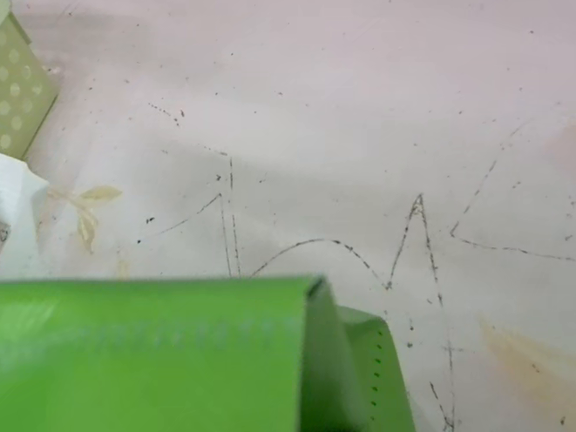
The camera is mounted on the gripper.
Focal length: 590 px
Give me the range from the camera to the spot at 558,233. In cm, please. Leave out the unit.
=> 28.8
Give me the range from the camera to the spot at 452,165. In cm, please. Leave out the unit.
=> 31.5
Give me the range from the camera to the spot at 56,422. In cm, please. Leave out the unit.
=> 6.7
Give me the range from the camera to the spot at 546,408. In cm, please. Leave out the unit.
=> 25.6
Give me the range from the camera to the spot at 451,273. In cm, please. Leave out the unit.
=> 28.9
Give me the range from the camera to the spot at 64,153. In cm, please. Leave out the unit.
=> 38.3
